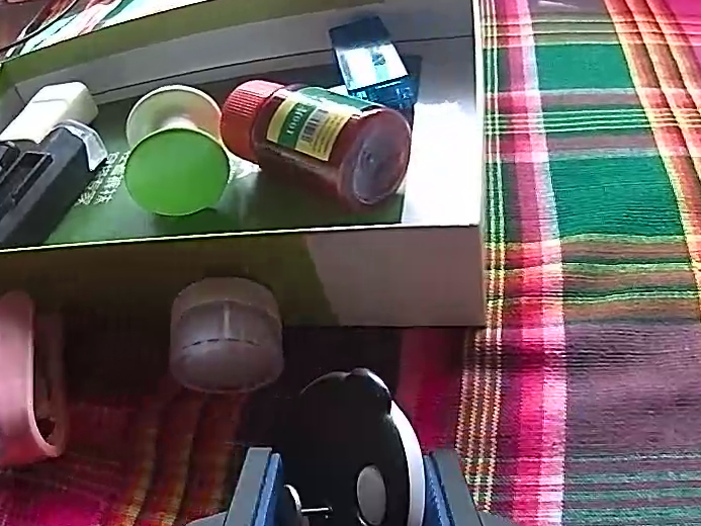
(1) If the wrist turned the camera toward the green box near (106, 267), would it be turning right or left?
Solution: left
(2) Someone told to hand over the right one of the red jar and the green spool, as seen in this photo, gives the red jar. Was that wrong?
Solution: no
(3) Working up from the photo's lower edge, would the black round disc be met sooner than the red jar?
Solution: yes
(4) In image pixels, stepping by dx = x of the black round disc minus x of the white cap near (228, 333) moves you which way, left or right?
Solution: right
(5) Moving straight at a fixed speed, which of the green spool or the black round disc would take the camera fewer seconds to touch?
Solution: the black round disc
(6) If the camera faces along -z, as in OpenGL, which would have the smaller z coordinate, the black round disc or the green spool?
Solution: the green spool
